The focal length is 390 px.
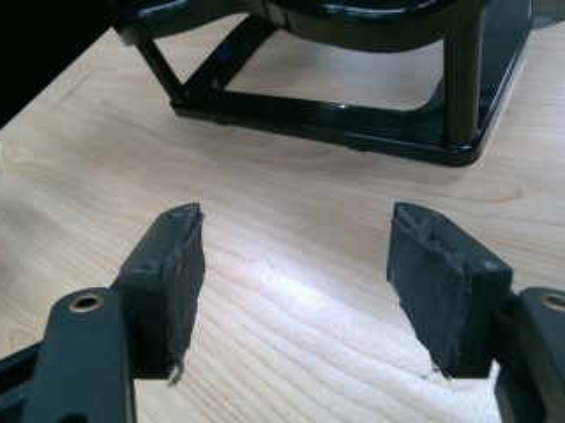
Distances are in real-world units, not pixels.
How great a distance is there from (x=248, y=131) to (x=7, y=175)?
301 millimetres

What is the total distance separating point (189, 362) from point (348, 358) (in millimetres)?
90

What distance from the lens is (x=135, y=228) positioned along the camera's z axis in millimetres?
294

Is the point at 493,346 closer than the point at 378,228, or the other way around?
the point at 493,346

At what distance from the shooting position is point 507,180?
0.698 ft

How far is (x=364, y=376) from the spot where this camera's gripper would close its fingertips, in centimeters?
10.4

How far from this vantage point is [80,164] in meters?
0.376

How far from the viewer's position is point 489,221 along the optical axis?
0.203 metres

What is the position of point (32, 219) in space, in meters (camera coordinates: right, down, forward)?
(-0.236, 0.007, 0.350)

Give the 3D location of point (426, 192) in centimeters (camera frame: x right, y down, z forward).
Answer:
(8.3, -1.1, 22.6)

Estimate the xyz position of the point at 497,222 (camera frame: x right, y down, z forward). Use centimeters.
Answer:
(11.0, 0.6, 20.2)

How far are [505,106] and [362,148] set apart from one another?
0.089 metres

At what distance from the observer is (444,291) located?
77mm

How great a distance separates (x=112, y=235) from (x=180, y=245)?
9.79 inches

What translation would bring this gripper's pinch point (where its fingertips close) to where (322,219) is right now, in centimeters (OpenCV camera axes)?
(2.0, -0.2, 12.6)

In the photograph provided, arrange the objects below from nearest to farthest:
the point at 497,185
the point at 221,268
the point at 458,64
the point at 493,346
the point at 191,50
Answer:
1. the point at 493,346
2. the point at 458,64
3. the point at 497,185
4. the point at 221,268
5. the point at 191,50

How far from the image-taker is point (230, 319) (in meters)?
0.221

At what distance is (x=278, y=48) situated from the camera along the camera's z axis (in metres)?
0.370

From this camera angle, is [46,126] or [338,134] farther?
[46,126]

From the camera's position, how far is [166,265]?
0.069 meters

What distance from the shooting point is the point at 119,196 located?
12.74 inches

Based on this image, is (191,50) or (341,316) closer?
(341,316)

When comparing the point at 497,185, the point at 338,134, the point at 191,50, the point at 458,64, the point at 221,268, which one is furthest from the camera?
the point at 191,50

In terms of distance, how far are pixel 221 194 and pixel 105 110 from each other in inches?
9.21

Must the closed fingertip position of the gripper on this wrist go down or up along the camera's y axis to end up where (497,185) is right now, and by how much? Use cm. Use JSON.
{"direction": "up", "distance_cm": 2.0}

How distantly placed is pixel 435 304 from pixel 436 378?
11.1 centimetres

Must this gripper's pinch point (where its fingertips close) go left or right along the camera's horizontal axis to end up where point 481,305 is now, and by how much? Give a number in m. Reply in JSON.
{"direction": "right", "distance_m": 0.033}
